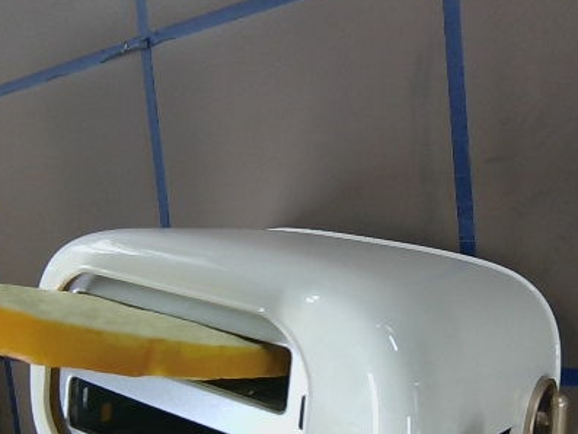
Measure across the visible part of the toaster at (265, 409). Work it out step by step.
Real span ≈ 25.8 cm
Endpoints: (32, 409), (565, 409)
Span in the image = 565 − 32 = 533 px
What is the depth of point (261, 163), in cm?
45.2
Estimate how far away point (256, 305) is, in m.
0.255
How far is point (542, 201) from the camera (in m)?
0.357
